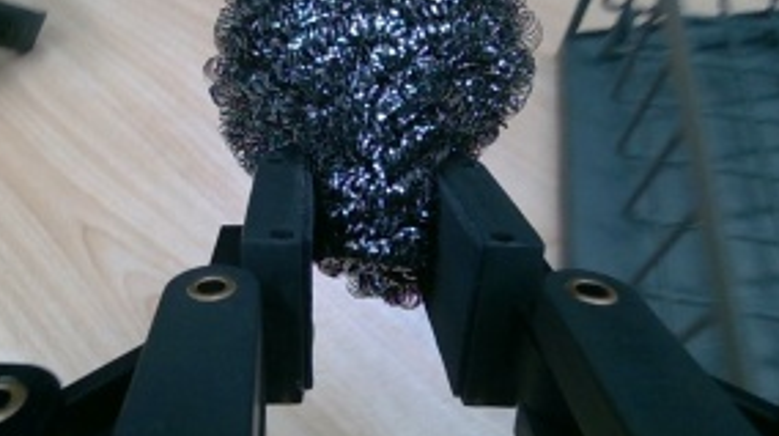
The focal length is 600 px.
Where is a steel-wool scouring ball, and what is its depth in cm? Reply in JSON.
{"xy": [377, 31], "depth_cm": 9.6}
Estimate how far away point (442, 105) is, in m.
0.095
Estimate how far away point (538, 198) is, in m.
0.251
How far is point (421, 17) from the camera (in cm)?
9.6
